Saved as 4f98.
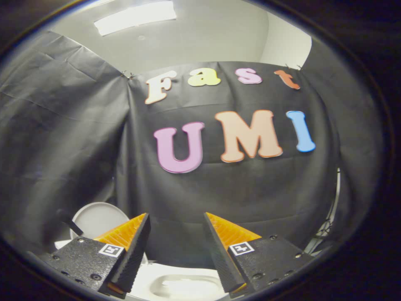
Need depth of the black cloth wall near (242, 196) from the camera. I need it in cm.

55.0

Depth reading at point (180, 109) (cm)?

77.9

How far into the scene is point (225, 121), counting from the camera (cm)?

70.1

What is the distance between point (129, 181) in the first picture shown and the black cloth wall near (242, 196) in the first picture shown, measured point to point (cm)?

56.9

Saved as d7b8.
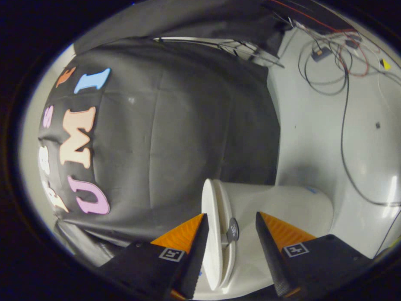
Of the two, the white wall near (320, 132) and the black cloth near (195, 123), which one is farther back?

black cloth

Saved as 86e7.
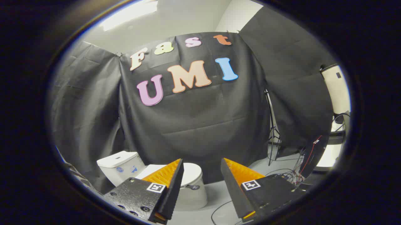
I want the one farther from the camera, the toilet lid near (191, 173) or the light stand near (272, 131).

light stand

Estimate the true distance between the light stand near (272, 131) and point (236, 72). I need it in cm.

76.4

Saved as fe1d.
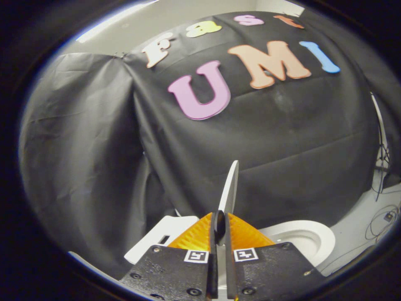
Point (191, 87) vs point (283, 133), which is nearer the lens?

point (283, 133)

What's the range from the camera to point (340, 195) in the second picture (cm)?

18.1

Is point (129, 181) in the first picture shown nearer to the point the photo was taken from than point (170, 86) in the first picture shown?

Yes.

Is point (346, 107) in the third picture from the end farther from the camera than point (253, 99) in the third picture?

No.

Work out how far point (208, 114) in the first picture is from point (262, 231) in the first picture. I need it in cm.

75.0

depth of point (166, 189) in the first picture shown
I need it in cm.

60.3

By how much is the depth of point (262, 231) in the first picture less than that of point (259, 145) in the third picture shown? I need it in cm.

36.5

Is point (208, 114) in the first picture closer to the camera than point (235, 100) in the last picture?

No.

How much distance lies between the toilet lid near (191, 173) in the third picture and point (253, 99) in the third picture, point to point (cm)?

79.0

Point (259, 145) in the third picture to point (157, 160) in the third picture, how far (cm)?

96.9

